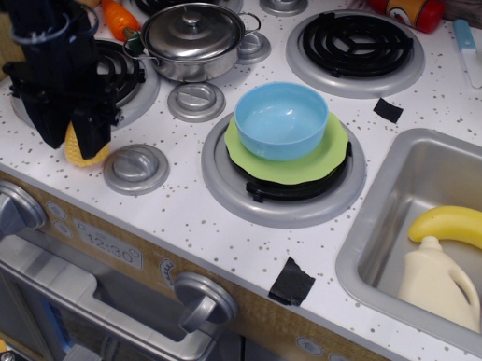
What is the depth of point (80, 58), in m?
0.415
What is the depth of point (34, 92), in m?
0.431
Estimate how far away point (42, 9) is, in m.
0.368
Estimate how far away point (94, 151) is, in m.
0.438
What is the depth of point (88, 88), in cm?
40.5
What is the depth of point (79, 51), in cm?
41.2
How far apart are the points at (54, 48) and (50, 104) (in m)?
0.063
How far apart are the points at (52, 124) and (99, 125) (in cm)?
4.1
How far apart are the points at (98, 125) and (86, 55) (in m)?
0.053
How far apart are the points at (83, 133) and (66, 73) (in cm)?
4.7
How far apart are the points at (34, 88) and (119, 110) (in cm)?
7.2
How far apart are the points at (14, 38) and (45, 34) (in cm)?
2.1
